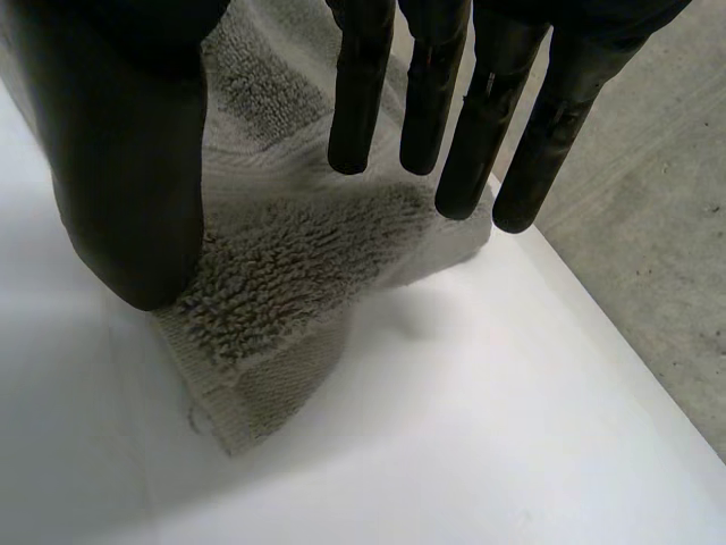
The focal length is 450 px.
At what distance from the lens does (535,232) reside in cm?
54.9

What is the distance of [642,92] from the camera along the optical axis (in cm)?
51.4

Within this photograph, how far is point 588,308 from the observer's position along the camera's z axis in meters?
0.47

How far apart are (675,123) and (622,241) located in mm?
139

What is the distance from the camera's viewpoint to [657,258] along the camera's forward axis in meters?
0.49

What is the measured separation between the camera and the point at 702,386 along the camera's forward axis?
1.500 ft

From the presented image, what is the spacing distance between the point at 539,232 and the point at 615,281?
103 millimetres

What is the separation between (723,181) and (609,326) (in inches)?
7.41

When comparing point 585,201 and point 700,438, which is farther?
point 585,201

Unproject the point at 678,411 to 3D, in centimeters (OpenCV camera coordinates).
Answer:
(31.6, 14.1, 43.7)

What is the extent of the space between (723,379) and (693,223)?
163 millimetres

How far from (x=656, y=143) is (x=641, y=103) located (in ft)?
0.17

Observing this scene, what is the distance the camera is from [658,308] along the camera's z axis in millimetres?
488

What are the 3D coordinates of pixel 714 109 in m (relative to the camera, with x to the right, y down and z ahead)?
(0.376, -0.169, 0.469)

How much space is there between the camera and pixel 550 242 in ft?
1.85

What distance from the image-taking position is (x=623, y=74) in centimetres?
52.8

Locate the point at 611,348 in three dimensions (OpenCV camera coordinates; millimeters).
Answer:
(242, 76, 424)

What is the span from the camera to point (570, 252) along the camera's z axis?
552 mm

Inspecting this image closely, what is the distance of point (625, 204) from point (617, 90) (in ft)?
0.46

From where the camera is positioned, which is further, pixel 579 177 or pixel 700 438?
pixel 579 177
